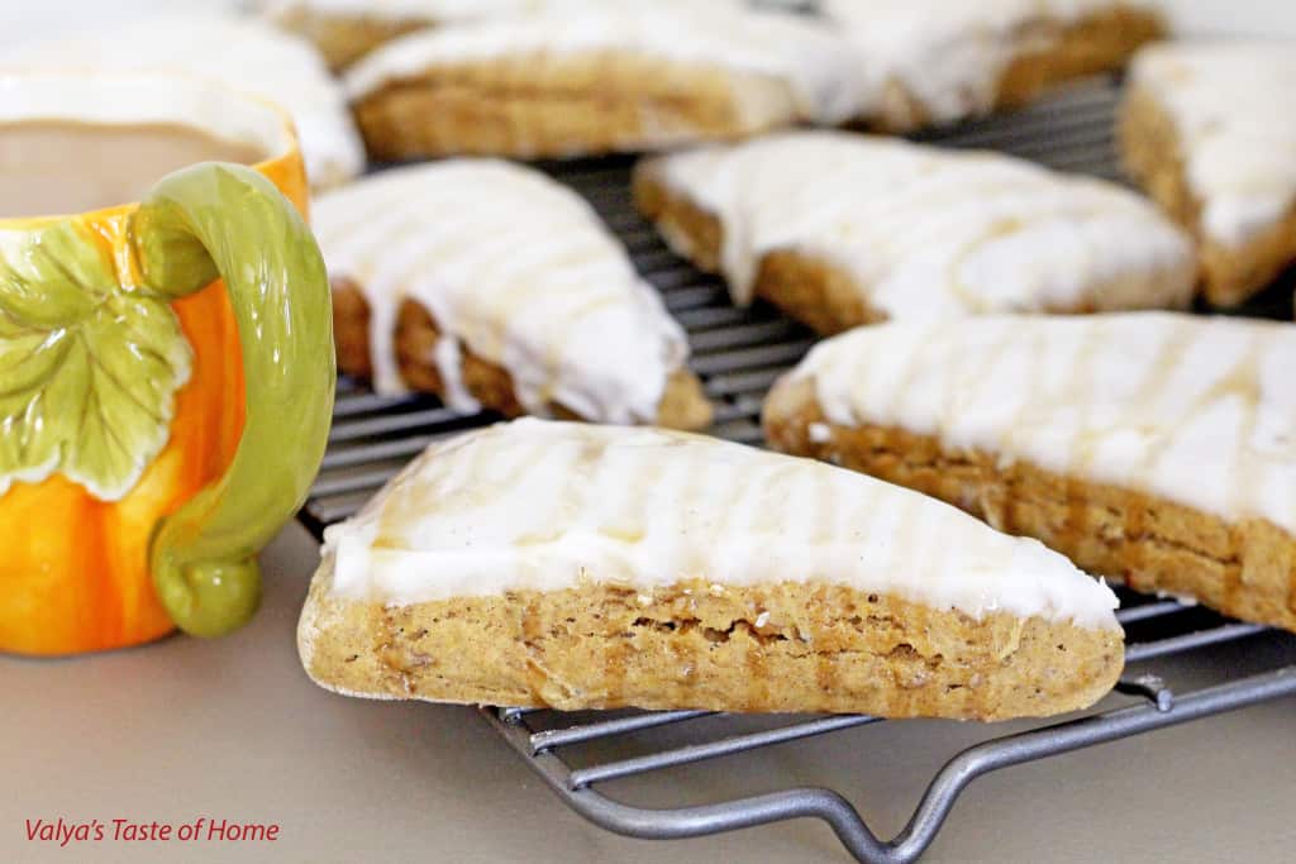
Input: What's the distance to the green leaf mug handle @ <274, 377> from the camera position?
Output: ~39.1 cm.
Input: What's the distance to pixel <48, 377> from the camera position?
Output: ~41.0 cm.
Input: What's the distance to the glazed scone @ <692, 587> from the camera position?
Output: ~39.9 cm.
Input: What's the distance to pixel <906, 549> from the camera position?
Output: ~39.8 cm.
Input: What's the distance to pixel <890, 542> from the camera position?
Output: ~39.9 cm.
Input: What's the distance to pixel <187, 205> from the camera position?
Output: ~39.1 cm.
